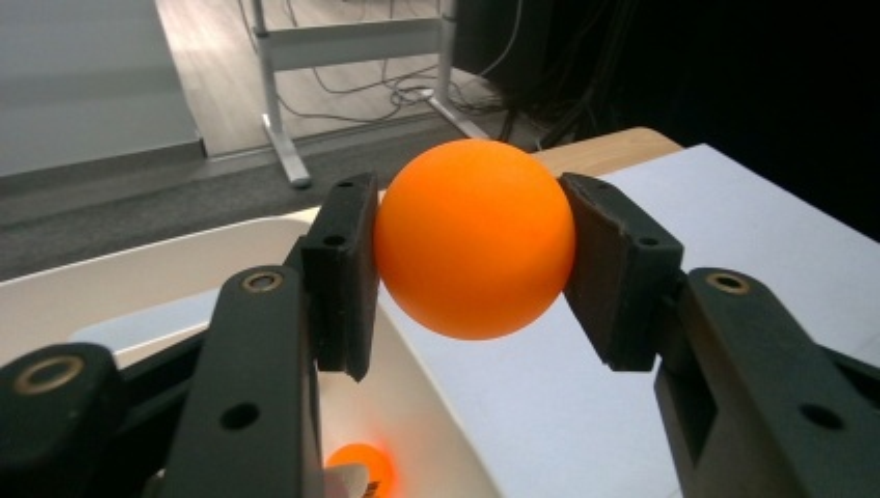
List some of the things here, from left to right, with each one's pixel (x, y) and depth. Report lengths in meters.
- metal table frame: [289, 48], 1.615 m
- white paper sheet: [544, 416], 0.322 m

